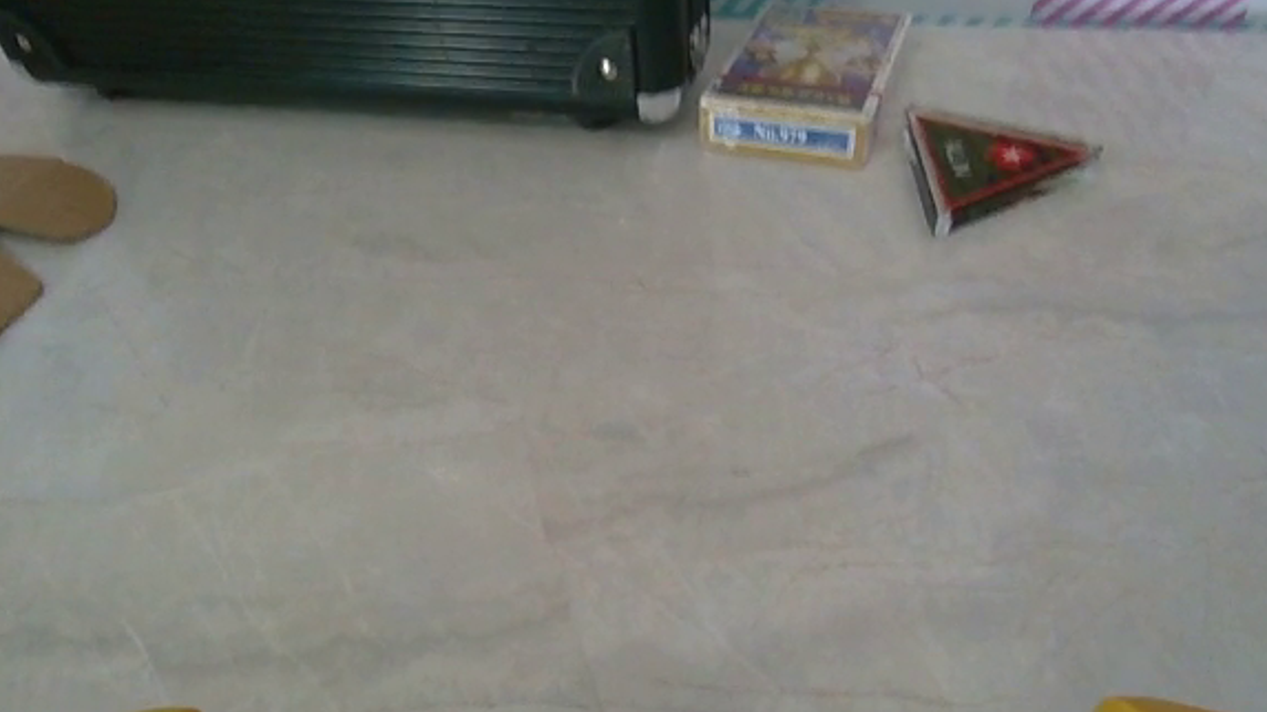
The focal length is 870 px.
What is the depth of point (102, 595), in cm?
20.4
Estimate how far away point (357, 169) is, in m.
0.33
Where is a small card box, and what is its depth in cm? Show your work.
Pixel: (803, 82)
Edges: (724, 70), (884, 91)
Span in the image = √((884 - 724)² + (91 - 70)²) = 161 px
Real span ≈ 5.9 cm
Depth = focal length · real span / span in the image = 870 · 5.9 / 161 = 31.9 cm
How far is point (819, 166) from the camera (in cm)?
30.7
